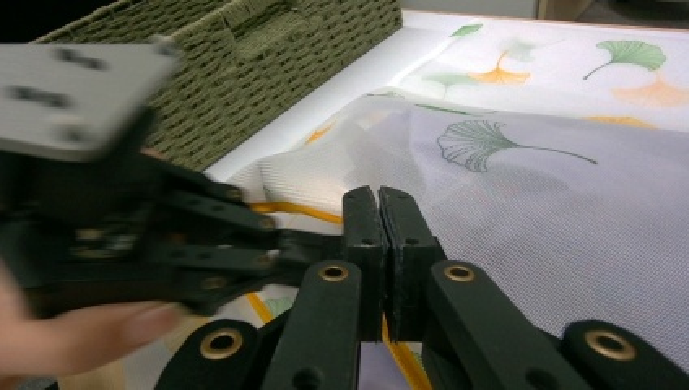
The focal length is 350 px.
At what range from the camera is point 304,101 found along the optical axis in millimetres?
377

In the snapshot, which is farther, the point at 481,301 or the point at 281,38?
the point at 281,38

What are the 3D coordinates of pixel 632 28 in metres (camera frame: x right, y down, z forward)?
(0.257, -0.147, 0.310)

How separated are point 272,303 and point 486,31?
353mm

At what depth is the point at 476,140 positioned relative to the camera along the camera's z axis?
0.251 metres

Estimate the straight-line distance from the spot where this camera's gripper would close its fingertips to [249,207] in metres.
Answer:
0.085

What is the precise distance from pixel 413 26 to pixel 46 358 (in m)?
0.458

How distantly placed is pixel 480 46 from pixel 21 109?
14.81 inches

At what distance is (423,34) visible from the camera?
416 mm

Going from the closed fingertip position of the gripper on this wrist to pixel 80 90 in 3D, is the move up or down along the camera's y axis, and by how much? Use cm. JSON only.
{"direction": "up", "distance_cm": 3.3}

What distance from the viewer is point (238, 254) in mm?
135

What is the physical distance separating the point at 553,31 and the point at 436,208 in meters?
0.260

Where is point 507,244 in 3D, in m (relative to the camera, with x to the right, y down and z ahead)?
(0.089, 0.027, 0.190)

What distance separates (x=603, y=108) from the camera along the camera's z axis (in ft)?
0.835

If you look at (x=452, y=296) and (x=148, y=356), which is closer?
(x=452, y=296)

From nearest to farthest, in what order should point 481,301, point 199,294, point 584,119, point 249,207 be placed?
1. point 481,301
2. point 199,294
3. point 249,207
4. point 584,119

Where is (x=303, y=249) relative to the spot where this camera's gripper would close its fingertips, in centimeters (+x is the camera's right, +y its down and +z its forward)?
(-2.5, 1.5, 2.7)

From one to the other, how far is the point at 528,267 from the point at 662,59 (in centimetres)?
22.8

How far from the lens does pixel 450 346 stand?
0.212 feet

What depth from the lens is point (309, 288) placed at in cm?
6.6

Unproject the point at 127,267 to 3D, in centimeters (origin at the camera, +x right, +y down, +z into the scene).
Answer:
(-7.3, 2.5, 11.8)

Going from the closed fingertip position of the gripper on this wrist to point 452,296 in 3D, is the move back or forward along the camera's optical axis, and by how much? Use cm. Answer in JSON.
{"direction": "back", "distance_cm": 4.9}

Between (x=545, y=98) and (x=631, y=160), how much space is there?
0.287 feet

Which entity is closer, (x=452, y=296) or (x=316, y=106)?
(x=452, y=296)

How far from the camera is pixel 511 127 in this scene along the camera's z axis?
25.6cm

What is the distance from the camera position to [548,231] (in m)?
0.190

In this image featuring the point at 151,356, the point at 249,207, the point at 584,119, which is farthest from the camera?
the point at 584,119
